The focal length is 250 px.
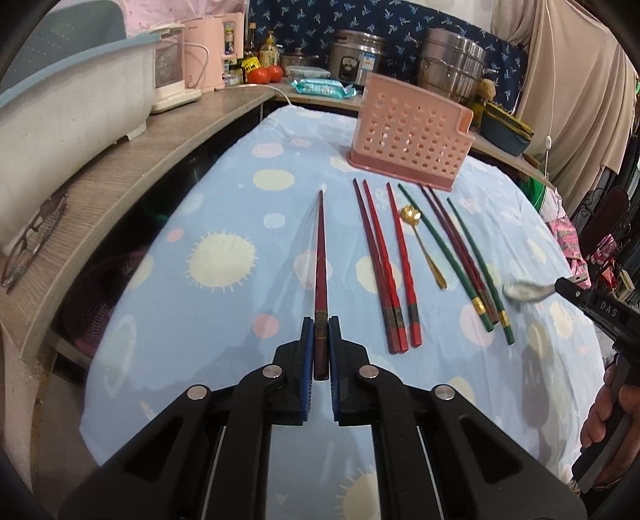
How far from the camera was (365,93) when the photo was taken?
28.0 cm

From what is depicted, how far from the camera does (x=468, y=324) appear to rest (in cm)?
20.4

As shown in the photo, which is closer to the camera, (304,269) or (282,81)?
(304,269)

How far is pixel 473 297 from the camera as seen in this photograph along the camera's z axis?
0.22m

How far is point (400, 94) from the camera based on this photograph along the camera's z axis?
0.26m

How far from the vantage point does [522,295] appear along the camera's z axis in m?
0.23

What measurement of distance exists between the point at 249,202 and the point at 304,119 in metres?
0.33

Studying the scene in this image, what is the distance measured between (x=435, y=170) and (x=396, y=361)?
0.30 meters

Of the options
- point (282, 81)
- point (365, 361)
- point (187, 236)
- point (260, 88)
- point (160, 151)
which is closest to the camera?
point (365, 361)

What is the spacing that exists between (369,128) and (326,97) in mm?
449

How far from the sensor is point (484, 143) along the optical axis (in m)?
0.66

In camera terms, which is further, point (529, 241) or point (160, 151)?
point (529, 241)

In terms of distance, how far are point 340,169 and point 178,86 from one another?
1.543 feet

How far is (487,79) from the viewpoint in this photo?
0.67 metres

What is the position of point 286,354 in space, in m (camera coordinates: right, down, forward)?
(-0.013, 0.035, 0.087)

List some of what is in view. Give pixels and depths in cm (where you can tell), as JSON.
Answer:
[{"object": "gold flower spoon", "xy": [420, 239], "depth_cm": 27.3}, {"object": "white tub", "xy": [67, 95]}, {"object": "dark red chopstick", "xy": [320, 256]}, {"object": "pink perforated utensil holder", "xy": [407, 132], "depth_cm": 30.3}, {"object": "wooden counter", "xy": [119, 168], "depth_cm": 22.3}, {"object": "pink kettle", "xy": [213, 71], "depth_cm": 48.0}]

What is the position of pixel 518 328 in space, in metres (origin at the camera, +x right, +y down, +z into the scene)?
(0.226, 0.079, 0.205)

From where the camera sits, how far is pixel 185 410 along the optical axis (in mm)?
49
